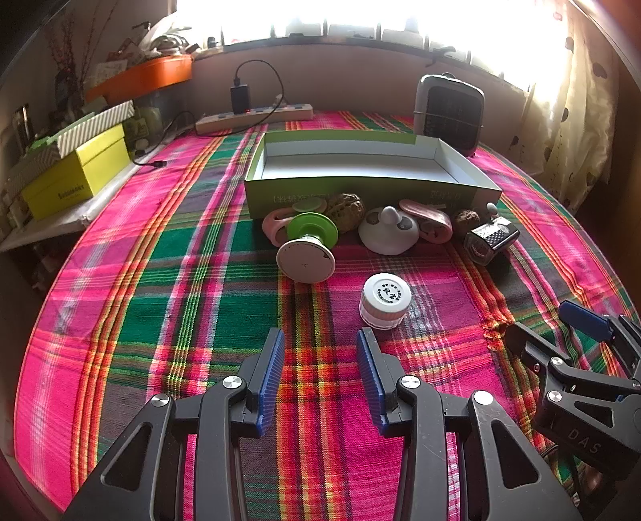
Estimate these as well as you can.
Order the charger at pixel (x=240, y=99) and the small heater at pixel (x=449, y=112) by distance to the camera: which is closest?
The small heater is nearer.
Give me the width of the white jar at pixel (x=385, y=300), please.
Close to 1.0 in.
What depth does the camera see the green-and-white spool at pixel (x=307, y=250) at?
5.3 in from the camera.
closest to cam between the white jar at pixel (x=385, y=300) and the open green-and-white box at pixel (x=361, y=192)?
The white jar is the nearer one.
